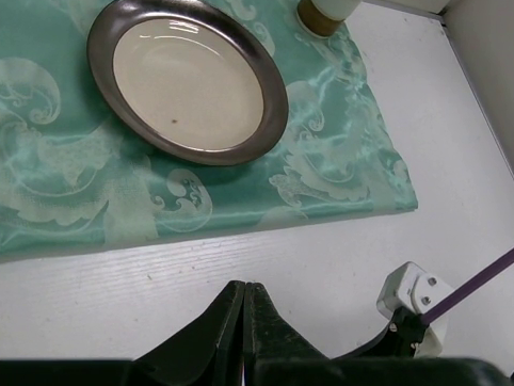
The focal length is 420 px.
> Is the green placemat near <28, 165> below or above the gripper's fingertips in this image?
above
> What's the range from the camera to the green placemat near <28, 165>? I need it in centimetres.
35.2 cm
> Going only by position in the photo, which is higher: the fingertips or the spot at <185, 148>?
the spot at <185, 148>
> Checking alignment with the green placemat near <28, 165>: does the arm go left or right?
left
